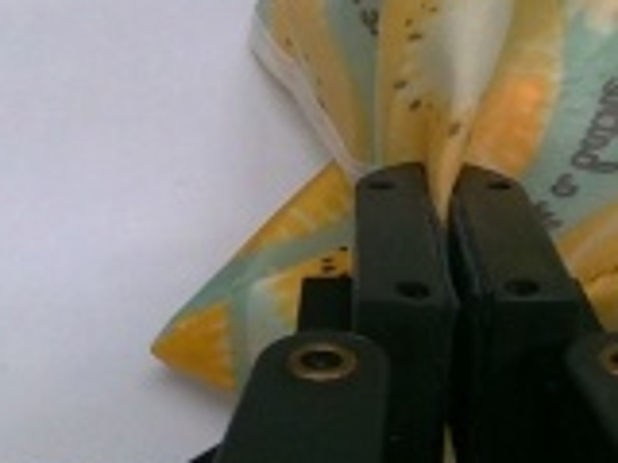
Q: Which is further into the scene, the spot at pixel column 353, row 387 or the spot at pixel column 83, row 144?
A: The spot at pixel column 83, row 144.
Q: Relative to the camera, is the spot at pixel column 198, row 426 farther off than the spot at pixel column 233, row 283?
A: Yes.
Q: What's the camera's distance to the spot at pixel column 322, row 306?
A: 0.093m.
Q: Under 0.2m from the camera, the spot at pixel column 210, row 383?
A: Yes.
Q: Can you tell how far the spot at pixel column 473, row 217 is from the camera?
A: 0.096m.
Q: Using depth, how far is the spot at pixel column 473, row 217 from the spot at pixel column 210, row 383?
A: 0.060m.
